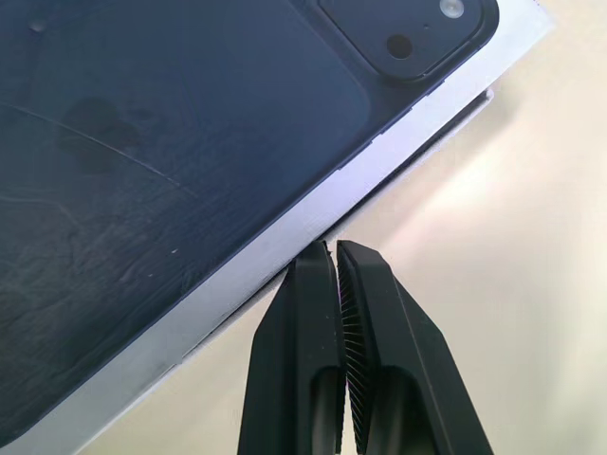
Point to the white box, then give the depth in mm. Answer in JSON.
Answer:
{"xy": [455, 118], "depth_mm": 103}

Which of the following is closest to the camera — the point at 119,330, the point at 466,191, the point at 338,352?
the point at 338,352

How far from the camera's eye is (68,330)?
0.275 feet

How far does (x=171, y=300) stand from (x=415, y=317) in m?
0.055

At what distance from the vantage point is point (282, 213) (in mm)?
91

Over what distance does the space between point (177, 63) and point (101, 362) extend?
0.244 feet

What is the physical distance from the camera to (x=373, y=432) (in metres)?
0.064

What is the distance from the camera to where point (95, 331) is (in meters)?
0.084

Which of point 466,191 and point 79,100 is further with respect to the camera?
point 466,191

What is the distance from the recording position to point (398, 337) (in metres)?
0.063

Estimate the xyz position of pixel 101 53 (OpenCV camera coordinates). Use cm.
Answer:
(-5.0, -4.4, 9.4)

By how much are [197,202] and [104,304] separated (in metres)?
0.032

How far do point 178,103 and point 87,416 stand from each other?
7.4cm

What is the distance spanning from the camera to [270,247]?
8.7 cm

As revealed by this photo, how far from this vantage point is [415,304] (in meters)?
0.073

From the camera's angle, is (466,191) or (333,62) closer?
(333,62)

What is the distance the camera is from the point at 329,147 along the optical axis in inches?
3.82

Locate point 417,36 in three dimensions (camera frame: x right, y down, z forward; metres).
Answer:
(0.033, -0.052, 0.102)
